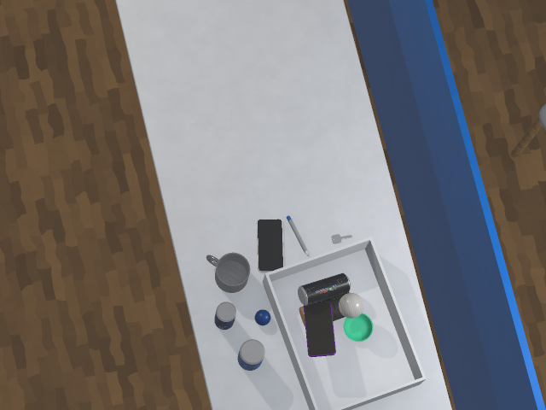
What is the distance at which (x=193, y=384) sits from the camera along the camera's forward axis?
5.393 meters

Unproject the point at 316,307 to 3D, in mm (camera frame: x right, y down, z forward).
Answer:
(113, 270, 4542)

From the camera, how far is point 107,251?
215.45 inches

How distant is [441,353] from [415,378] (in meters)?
0.888

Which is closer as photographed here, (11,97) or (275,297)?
(275,297)

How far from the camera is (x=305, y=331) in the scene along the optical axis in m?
4.518

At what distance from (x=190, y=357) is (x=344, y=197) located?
980mm

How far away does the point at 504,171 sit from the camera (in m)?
5.622

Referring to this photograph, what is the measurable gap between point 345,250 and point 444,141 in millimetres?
453

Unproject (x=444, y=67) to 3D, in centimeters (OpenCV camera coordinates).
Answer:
(45.7, -36.7, 459.5)

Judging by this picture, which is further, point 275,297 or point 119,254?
point 119,254

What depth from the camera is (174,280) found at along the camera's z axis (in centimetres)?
546.5

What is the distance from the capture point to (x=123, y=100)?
559.1 centimetres

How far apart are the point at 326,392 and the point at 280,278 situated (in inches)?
12.93

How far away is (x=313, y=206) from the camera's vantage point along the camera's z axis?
15.379ft

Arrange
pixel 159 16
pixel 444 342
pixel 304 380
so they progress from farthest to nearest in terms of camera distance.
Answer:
pixel 444 342 → pixel 159 16 → pixel 304 380

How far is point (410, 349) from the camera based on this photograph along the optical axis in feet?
14.802

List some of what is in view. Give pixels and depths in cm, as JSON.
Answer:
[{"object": "ball", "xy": [351, 305], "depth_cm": 449.3}]
